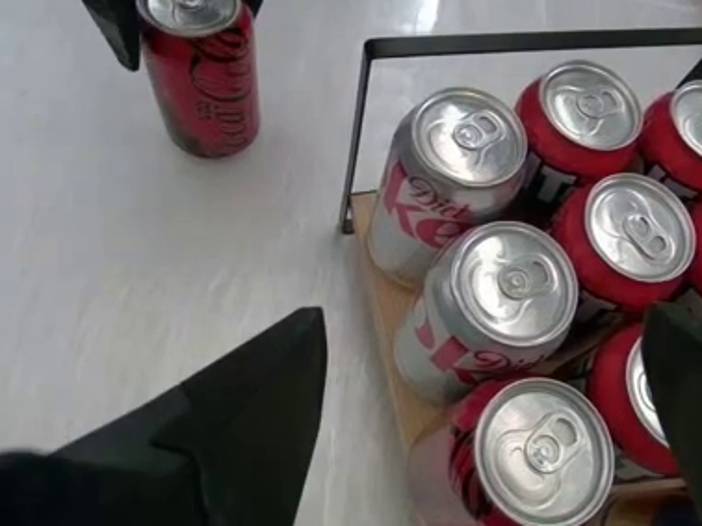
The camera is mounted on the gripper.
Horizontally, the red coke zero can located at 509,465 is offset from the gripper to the right.
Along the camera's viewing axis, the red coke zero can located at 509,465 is 21.9 cm out.
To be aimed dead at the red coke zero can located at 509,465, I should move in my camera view down.
